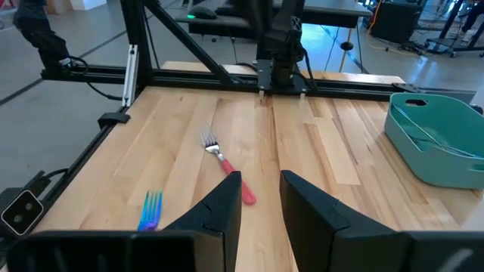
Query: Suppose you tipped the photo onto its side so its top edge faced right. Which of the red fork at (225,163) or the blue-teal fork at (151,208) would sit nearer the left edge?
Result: the blue-teal fork
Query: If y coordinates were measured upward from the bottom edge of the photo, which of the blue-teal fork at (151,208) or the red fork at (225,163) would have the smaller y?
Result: the blue-teal fork
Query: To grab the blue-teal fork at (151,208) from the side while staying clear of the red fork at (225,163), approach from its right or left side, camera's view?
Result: left
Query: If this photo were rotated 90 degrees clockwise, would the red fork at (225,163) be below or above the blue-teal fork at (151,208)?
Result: below
